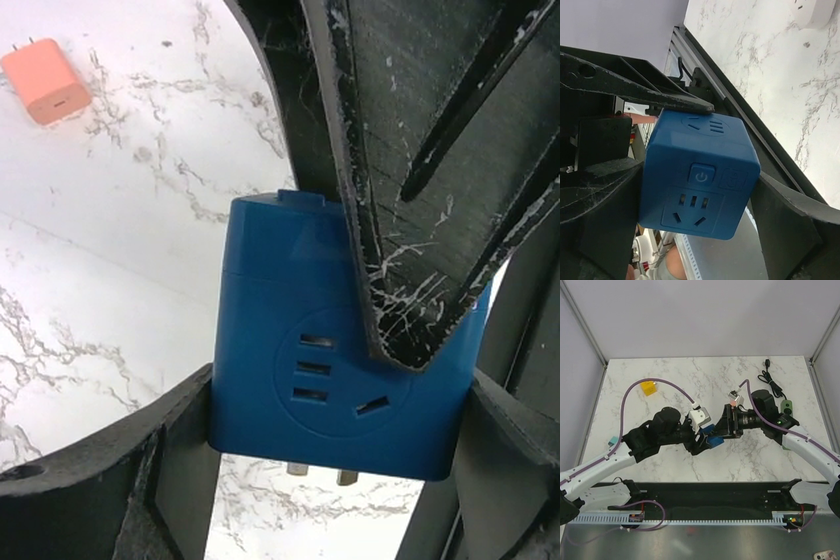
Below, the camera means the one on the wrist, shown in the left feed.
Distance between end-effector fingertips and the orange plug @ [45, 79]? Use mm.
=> My estimate: 340 millimetres.
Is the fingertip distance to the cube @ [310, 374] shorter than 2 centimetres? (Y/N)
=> N
